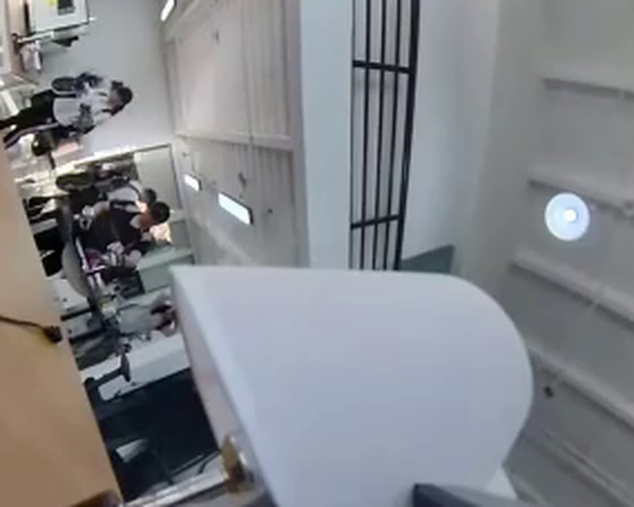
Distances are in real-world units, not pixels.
As the crow flies, the point at (617, 365) to the point at (331, 213) is 4.28 meters.
In the real scene, the point at (606, 208) and the point at (505, 291) are separated by 1.94 meters, point to point.
From the look of it, the point at (309, 421) is 0.09 meters from the camera.
